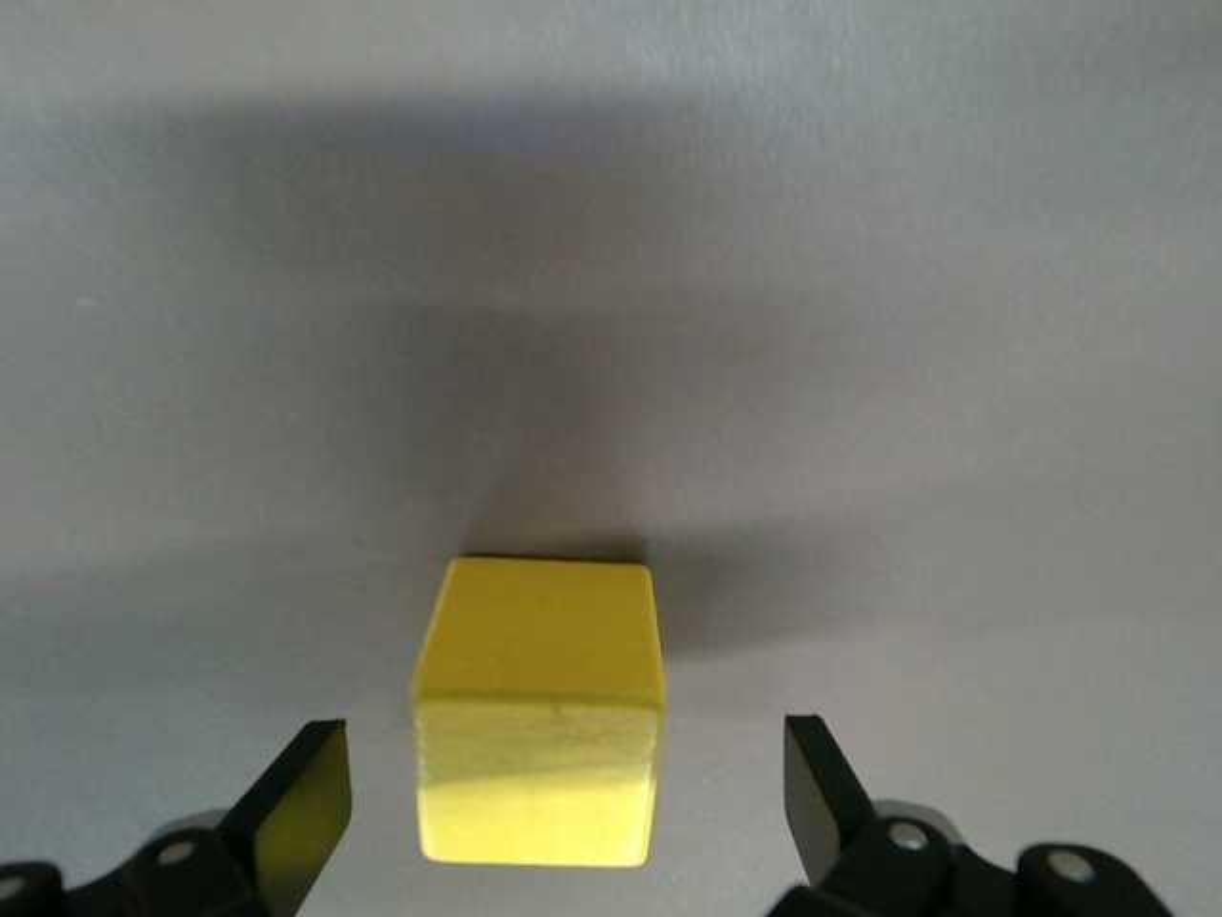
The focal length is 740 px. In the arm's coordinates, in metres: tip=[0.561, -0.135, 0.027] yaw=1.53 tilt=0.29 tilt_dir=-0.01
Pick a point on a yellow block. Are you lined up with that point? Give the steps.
Yellow block: pixel (541, 711)
Where the gripper would land: (566, 730)
Gap right in the picture ~ -0.004 m
Gap up in the picture ~ 0.018 m
Picture right, in the arm's axes = (cos(yaw), sin(yaw)) = (cos(1.53), sin(1.53)) = (0.041, 0.999)
Picture up, in the arm's axes = (-sin(yaw), cos(yaw)) = (-0.999, 0.041)
Move = gap right * picture right + gap up * picture up = -0.004 * (0.041, 0.999) + 0.018 * (-0.999, 0.041) = (-0.018, -0.003) m
Target = tip + move = (0.561, -0.135) + (-0.018, -0.003) = (0.543, -0.138) m
Distance to move = sqrt((-0.018)**2 + (-0.003)**2) = 0.018 m
Lined up (within 0.02 m)? 0.018 < 0.02, so yes
